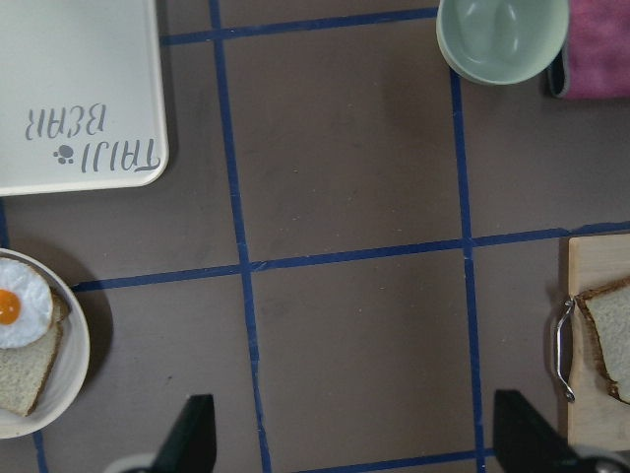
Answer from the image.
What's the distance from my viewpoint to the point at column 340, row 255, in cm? About 48.5 centimetres.
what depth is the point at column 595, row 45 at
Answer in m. About 0.452 metres.
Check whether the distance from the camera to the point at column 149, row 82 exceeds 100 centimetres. No.
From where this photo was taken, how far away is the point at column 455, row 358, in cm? About 49.9 centimetres.
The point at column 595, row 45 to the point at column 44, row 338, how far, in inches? About 24.8 inches.
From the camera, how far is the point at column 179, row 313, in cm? About 48.7 centimetres.
